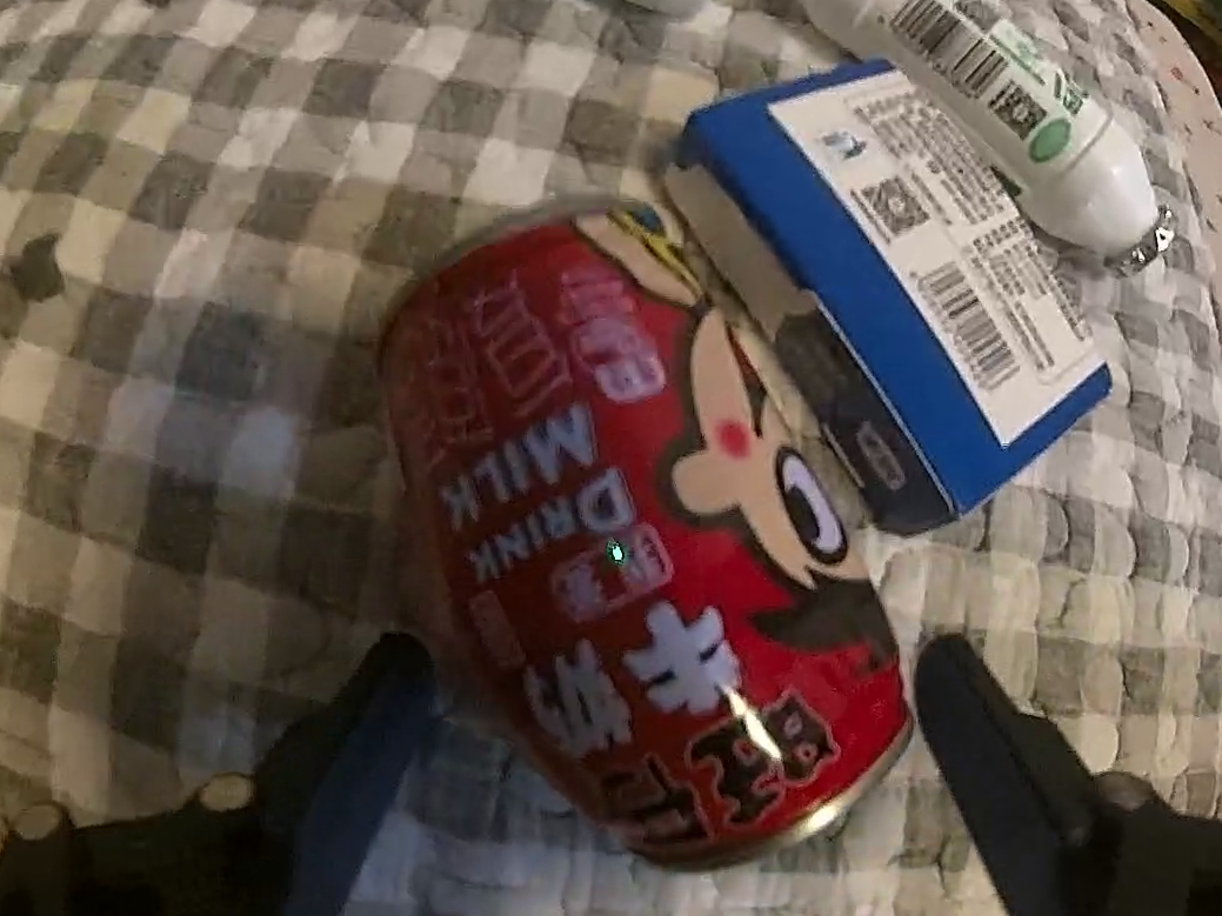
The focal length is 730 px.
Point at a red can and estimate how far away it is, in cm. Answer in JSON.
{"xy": [663, 601], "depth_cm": 7.8}
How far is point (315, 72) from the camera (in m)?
0.137
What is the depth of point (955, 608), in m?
0.137
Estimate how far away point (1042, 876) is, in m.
0.065
